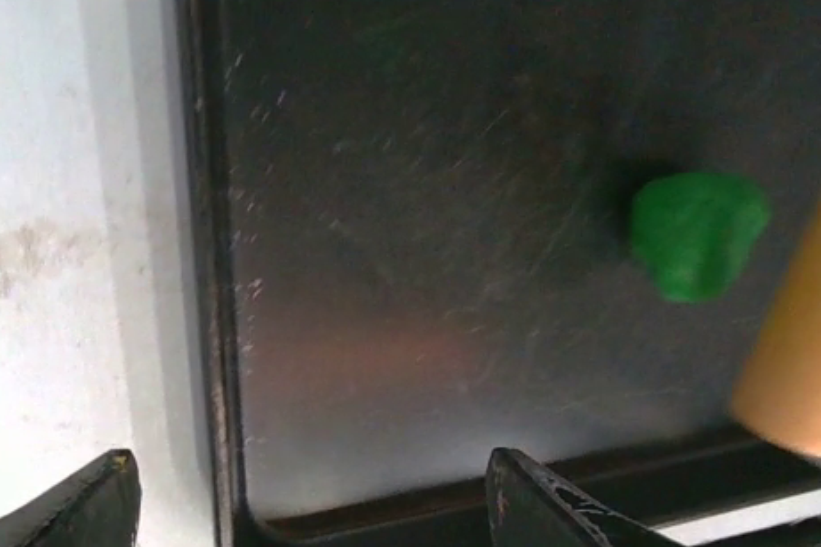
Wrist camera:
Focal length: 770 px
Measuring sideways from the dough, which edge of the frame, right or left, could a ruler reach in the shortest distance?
right

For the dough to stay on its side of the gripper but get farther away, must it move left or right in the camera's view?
right

